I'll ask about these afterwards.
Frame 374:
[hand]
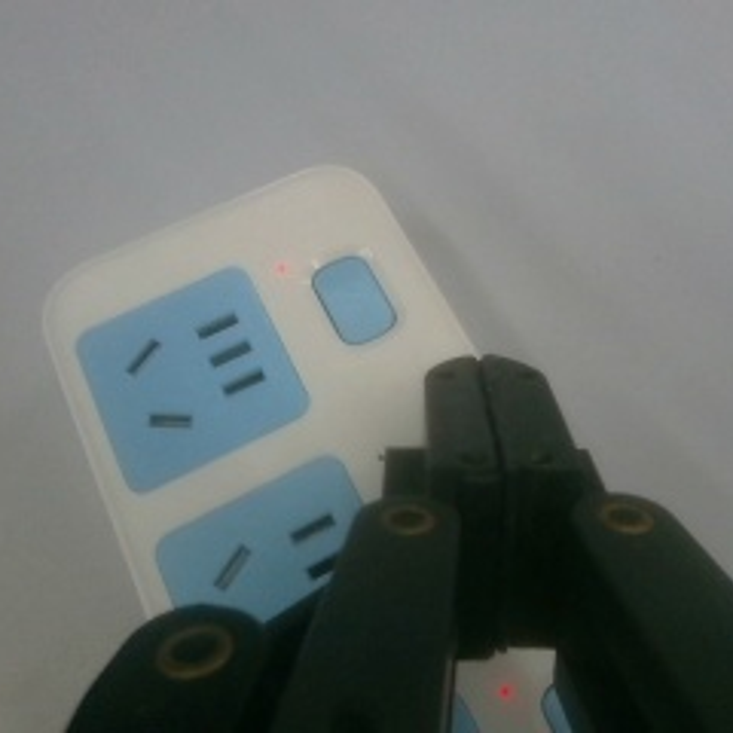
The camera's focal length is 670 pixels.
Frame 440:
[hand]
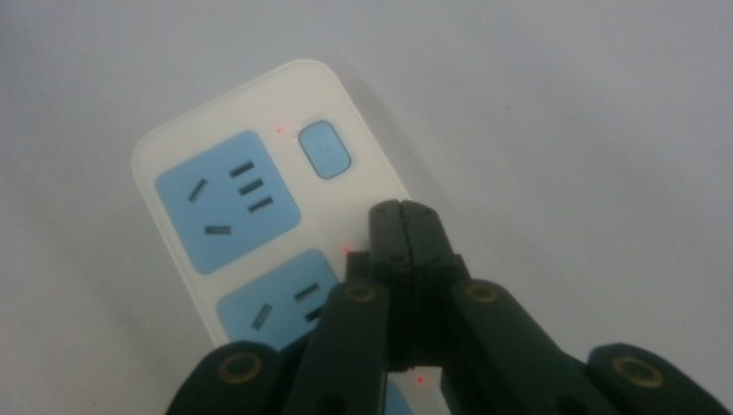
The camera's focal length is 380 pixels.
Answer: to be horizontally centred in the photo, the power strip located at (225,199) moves right.
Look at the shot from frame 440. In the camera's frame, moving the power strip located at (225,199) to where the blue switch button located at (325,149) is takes 3.0 cm right, 1.6 cm up and 0.4 cm forward.
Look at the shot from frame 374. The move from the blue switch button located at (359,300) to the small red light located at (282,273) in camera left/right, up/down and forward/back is 1.5 cm left, 0.6 cm up and 0.2 cm forward.
